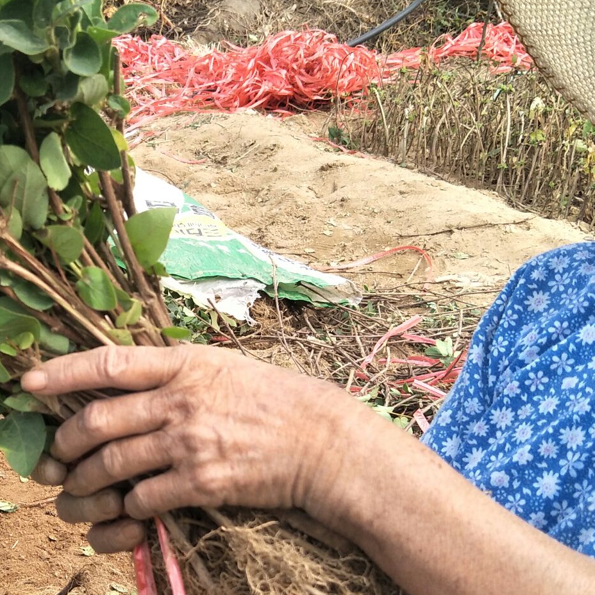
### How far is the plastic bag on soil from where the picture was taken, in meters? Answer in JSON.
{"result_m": 2.44}

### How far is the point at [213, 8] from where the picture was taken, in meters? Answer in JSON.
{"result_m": 4.39}

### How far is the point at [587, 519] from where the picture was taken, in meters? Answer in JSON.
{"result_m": 1.22}

